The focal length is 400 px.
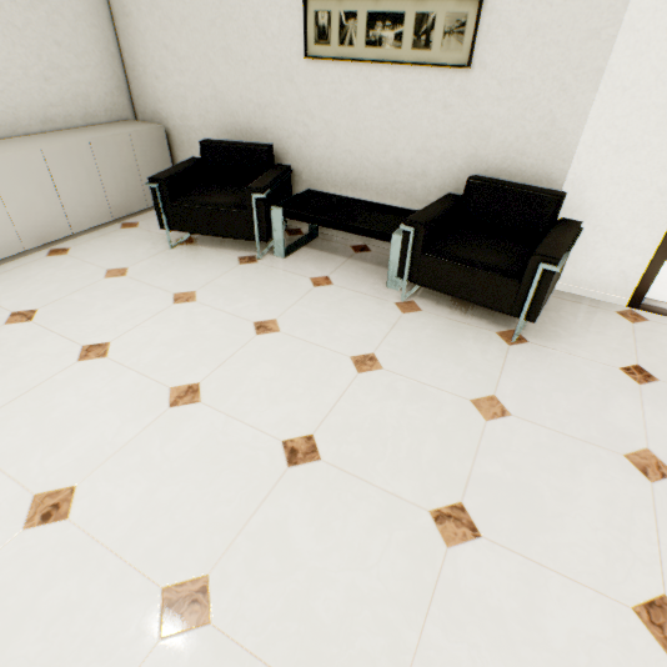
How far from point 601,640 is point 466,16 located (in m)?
3.42

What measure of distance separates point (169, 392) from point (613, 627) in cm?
217

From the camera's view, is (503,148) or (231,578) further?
(503,148)

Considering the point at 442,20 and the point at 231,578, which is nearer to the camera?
the point at 231,578

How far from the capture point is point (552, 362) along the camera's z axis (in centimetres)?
251

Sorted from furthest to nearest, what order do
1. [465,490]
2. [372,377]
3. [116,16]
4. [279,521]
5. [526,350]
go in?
[116,16] > [526,350] > [372,377] > [465,490] > [279,521]

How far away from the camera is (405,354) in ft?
8.33

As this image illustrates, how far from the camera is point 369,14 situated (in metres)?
2.94

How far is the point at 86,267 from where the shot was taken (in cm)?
335

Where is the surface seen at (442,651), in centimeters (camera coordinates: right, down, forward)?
(36, 104, 130)

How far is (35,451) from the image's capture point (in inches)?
74.1

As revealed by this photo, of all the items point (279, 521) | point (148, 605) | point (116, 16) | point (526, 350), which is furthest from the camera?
point (116, 16)

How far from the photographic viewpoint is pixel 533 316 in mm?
2527

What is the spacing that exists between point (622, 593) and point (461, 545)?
1.89 feet

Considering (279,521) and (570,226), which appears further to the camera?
(570,226)

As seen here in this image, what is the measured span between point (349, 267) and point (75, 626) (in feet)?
9.29

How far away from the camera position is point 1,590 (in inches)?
55.6

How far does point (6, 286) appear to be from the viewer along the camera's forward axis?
3.07 m

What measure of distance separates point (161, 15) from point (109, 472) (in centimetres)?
410

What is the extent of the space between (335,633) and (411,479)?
0.69 meters

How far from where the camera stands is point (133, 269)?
11.0 ft

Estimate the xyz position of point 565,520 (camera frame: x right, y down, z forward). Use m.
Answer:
(0.98, 0.79, 1.67)

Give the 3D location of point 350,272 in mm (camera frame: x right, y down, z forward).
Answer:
(146, -515, 3408)
